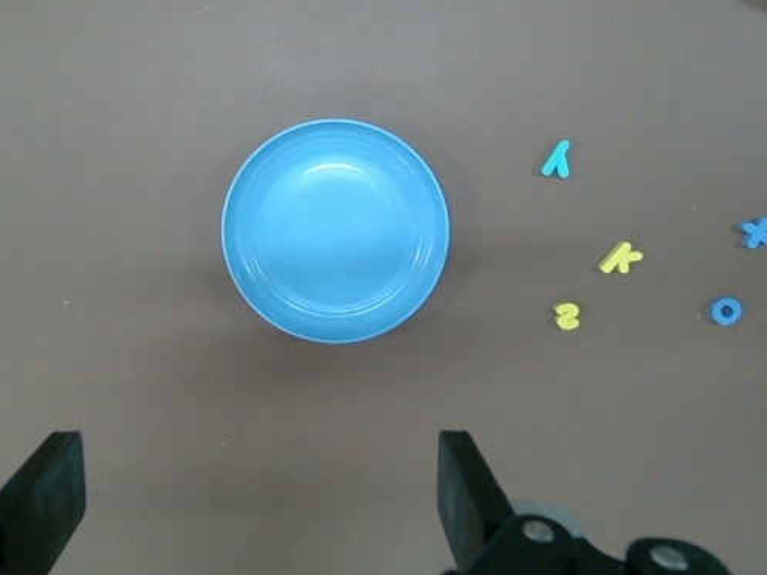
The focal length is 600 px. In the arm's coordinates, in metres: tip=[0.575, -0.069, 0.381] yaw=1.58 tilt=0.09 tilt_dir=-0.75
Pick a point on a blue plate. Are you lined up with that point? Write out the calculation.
Blue plate: at (335, 227)
Where the gripper would land: (316, 220)
Offset right in the image ~ 0.017 m
Offset up in the image ~ -0.006 m
Image right, in the arm's axes = (cos(yaw), sin(yaw)) = (cos(1.58), sin(1.58)) = (-0.009, 1.000)
Image up, in the arm's axes = (-sin(yaw), cos(yaw)) = (-1.000, -0.009)
Move = offset right * image right + offset up * image up = 0.017 * (-0.009, 1.000) + (-0.006) * (-1.000, -0.009) = (0.006, 0.017) m
Goal = tip + move = (0.575, -0.069) + (0.006, 0.017) = (0.581, -0.052) m
Distance to move = sqrt(0.006**2 + 0.017**2) = 0.018 m
Lined up (within 0.02 m)? 0.018 < 0.02, so yes
